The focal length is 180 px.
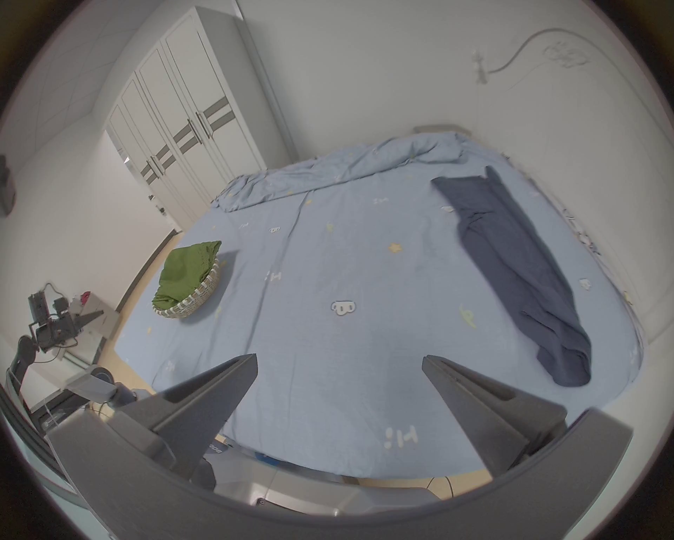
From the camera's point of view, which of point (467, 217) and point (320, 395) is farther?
point (467, 217)

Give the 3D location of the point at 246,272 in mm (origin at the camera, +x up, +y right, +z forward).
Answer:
(-9, -276, 525)

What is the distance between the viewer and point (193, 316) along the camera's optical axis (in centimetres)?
46.2

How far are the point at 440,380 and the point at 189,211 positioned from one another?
245.0 cm

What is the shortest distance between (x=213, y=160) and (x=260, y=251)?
1.32 m

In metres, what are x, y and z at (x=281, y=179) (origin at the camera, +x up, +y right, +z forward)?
(0.487, -0.301, 0.898)

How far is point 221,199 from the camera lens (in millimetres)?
1053

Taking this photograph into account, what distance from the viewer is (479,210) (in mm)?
417

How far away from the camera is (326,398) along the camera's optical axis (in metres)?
0.26

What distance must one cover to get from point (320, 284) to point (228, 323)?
261 millimetres

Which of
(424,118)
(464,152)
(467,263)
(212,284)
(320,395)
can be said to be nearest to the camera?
(320,395)

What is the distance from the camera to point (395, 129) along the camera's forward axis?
132.0 cm

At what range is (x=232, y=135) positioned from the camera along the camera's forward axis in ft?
3.44

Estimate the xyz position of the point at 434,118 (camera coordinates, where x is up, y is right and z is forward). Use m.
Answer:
(1.314, 0.853, 1.170)

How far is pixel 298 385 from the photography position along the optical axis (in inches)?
11.18

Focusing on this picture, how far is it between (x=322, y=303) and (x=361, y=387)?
7.29 inches

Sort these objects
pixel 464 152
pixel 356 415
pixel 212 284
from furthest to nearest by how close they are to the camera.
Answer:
pixel 464 152 > pixel 212 284 > pixel 356 415

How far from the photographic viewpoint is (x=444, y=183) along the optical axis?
20.93 inches

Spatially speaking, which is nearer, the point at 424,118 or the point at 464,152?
the point at 464,152

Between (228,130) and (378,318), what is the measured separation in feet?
5.20

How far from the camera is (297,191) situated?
0.82 metres

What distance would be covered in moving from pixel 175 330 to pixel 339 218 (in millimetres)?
652

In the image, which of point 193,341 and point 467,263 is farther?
point 193,341
